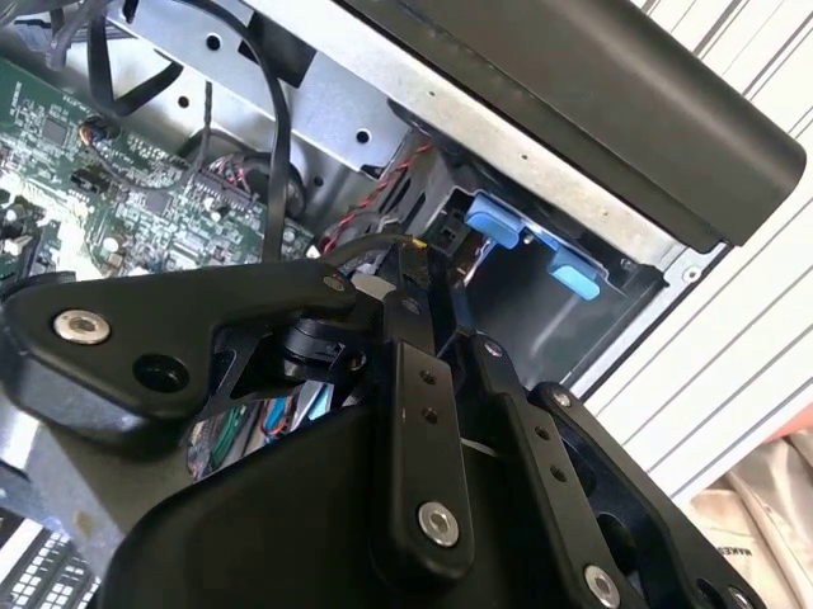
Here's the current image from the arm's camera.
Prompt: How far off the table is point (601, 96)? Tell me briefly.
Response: Point (601, 96) is 16.8 cm above the table.

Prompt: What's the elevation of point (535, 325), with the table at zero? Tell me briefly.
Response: Measured up from the table, point (535, 325) is at 11.4 cm.

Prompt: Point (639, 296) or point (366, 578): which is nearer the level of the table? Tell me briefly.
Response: The one that's lower is point (639, 296).

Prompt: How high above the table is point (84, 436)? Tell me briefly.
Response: Measured up from the table, point (84, 436) is at 24.2 cm.

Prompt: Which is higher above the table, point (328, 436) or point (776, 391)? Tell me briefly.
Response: The one that's higher is point (328, 436).

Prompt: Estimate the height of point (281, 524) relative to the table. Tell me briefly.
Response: Relative to the table, the height of point (281, 524) is 25.0 cm.

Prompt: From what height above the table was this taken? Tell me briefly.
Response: The camera is 29.3 cm above the table.

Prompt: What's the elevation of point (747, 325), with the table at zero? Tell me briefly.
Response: Relative to the table, the height of point (747, 325) is 0.0 cm.

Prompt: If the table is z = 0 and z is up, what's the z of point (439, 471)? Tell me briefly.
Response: Relative to the table, the height of point (439, 471) is 24.0 cm.

